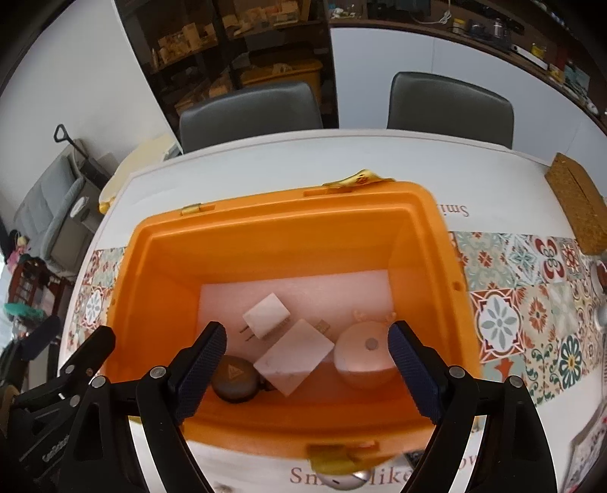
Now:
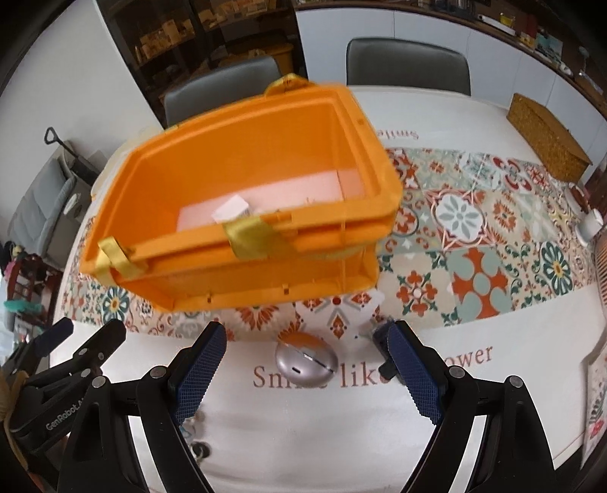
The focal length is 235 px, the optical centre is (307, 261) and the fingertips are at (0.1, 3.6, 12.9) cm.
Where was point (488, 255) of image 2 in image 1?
[516, 363]
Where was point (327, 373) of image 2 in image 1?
[361, 482]
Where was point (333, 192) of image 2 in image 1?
[383, 300]
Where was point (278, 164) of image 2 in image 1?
[324, 262]
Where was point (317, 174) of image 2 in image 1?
[365, 273]
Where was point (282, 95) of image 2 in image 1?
[347, 193]
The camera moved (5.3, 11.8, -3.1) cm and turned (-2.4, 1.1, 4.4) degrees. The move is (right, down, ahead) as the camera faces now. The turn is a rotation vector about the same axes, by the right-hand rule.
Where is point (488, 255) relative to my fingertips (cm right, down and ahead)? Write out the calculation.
In image 1: (516, 363)
Lens distortion: too large to triangulate
Estimated depth ≈ 24.3 cm
Right of the camera ≈ 24.0 cm
Down from the camera ≈ -0.8 cm
Offset = (right, down, depth) − fingertips = (24.0, -0.8, 24.3) − (0.1, 3.6, 12.9) = (23.9, -4.4, 11.4) cm
Between the fingers? no
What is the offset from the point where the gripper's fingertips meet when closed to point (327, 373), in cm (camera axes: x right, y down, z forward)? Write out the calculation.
In image 1: (361, 482)
Lens distortion: too large to triangulate
Estimated depth ≈ 19.7 cm
Right of the camera ≈ 1.8 cm
Down from the camera ≈ 10.3 cm
Offset = (right, down, depth) − fingertips = (1.8, 10.3, 19.7) − (0.1, 3.6, 12.9) = (1.7, 6.7, 6.8) cm
Between the fingers? no
